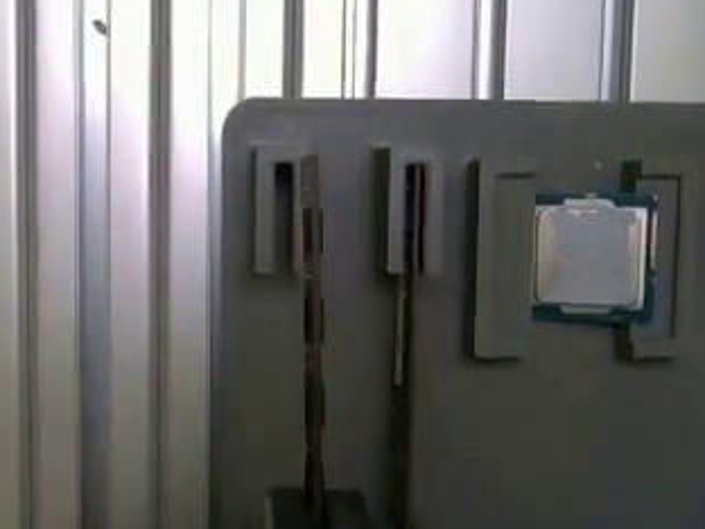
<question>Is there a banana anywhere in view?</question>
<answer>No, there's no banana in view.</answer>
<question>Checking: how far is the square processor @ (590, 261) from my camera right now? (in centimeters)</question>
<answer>26.7</answer>
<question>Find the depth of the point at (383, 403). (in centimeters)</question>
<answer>26.9</answer>
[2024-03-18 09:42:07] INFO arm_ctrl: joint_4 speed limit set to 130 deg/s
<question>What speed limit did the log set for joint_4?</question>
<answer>130 deg/s</answer>
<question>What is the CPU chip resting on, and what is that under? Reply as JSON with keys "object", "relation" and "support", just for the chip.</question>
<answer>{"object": "CPU chip", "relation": "on", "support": "grey plastic fixture"}</answer>
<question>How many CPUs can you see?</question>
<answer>There is one CPU.</answer>
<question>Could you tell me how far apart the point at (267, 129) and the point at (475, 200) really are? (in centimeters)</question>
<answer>6.3</answer>
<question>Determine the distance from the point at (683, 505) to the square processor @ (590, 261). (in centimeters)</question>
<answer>8.5</answer>
